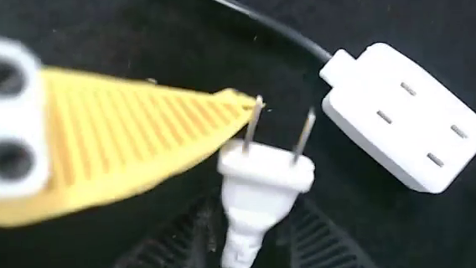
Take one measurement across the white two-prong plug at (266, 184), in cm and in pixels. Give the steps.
Physical span ≈ 2.4 cm
Opposite edges: (223, 184), (310, 185)
Span in the image = √((310 − 223)² + (185 − 184)²) = 87 px
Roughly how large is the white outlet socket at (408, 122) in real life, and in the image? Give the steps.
Physical span ≈ 5.7 cm
Opposite edges: (332, 57), (462, 168)
Span in the image = √((462 − 332)² + (168 − 57)²) = 171 px
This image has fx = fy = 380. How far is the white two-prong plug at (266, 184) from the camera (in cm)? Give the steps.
Distance from the camera = focal length × physical span / span in the image = 380 × 2.4 / 87 = 10.5 cm
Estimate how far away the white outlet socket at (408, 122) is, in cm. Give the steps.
Distance from the camera = focal length × physical span / span in the image = 380 × 5.7 / 171 = 12.7 cm
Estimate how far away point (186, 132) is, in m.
0.082
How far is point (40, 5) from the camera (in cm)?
13.6
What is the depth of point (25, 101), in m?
0.051
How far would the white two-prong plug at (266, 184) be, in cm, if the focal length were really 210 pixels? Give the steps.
Distance from the camera = focal length × physical span / span in the image = 210 × 2.4 / 87 = 5.8 cm
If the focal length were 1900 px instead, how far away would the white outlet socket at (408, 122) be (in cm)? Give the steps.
Distance from the camera = focal length × physical span / span in the image = 1900 × 5.7 / 171 = 63.3 cm
